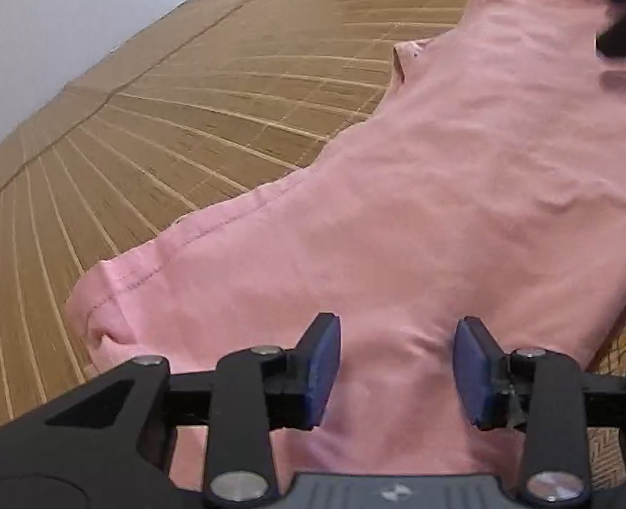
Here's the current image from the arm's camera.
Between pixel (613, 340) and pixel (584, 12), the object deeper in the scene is pixel (584, 12).
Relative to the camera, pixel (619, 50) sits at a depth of 209 millimeters.
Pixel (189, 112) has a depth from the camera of 514 millimeters.
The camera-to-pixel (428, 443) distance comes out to 155 millimeters.
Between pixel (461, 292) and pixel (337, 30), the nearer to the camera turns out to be pixel (461, 292).
